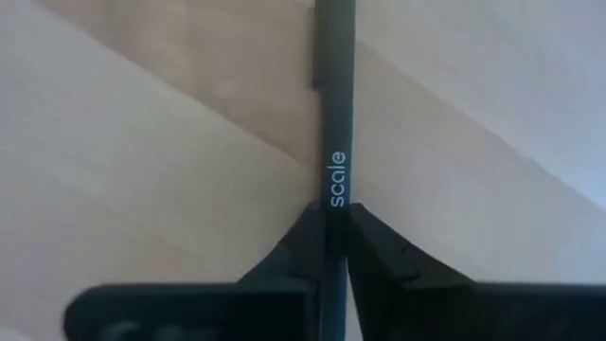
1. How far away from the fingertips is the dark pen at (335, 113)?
4.0 cm
